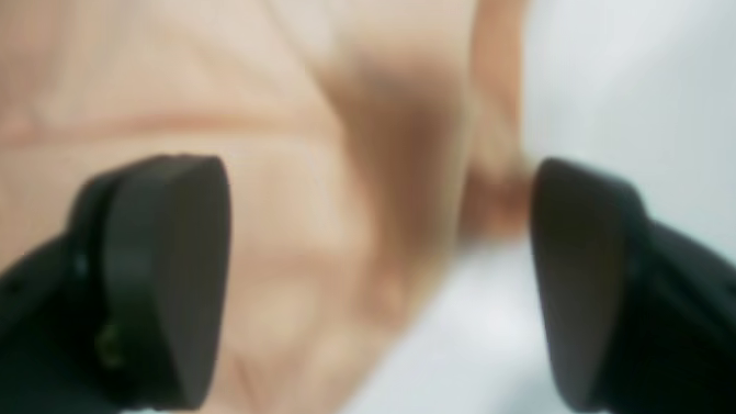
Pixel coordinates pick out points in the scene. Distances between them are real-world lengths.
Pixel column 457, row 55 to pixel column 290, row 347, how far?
Approx. 114 mm
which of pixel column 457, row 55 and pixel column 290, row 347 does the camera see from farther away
Pixel column 290, row 347
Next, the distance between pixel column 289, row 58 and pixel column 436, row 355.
Approx. 113 mm
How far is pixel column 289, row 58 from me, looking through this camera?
Approx. 214 mm
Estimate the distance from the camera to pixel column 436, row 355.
Approx. 188 mm
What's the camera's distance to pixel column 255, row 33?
Approx. 223 mm
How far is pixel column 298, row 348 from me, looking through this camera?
Approx. 212 mm
